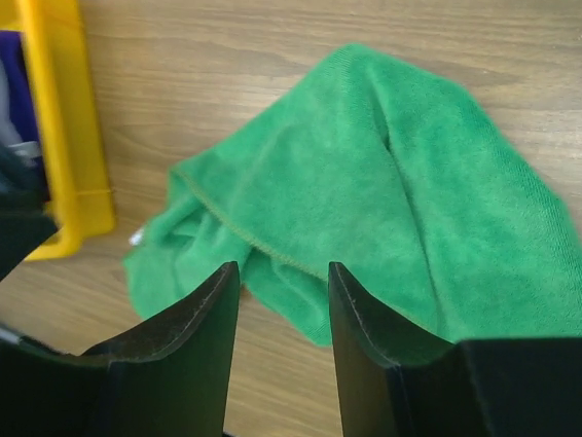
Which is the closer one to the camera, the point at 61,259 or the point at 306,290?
the point at 306,290

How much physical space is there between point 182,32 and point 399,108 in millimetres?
200

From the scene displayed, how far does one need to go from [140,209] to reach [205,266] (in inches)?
4.60

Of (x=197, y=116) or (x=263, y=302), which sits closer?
(x=263, y=302)

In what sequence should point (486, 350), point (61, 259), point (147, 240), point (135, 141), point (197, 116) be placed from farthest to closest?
1. point (61, 259)
2. point (135, 141)
3. point (197, 116)
4. point (147, 240)
5. point (486, 350)

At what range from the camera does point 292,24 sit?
29.2 centimetres

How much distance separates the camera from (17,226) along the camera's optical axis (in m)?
0.231

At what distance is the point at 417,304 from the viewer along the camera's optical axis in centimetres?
26.2

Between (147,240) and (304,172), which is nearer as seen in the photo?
(304,172)

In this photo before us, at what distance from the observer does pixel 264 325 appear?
1.081 ft

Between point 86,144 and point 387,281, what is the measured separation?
279 millimetres

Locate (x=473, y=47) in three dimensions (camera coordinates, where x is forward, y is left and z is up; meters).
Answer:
(0.247, -0.114, 0.106)

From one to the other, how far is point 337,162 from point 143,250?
0.211 meters

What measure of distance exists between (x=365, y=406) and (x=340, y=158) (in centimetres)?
18.8

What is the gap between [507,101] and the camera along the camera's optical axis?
0.797 feet

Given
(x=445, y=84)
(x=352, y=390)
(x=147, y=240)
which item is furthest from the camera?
(x=147, y=240)

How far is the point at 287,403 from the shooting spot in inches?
12.97

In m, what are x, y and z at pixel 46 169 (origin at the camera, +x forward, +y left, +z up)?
(0.332, 0.200, 0.040)

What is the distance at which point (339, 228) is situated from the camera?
0.844 feet

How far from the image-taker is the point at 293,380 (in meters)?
0.325

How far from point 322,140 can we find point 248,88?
9.3 cm

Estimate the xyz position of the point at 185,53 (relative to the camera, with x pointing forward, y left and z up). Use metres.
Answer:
(0.331, 0.086, 0.135)

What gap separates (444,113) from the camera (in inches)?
9.19
